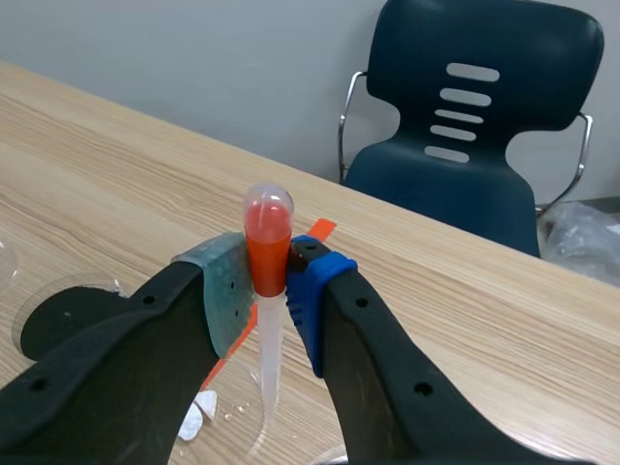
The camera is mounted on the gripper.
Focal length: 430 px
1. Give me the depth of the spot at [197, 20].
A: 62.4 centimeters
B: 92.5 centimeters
B
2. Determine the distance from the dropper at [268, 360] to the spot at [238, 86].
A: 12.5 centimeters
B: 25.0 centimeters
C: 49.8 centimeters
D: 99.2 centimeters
D
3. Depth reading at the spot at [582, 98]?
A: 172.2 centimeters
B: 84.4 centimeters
B
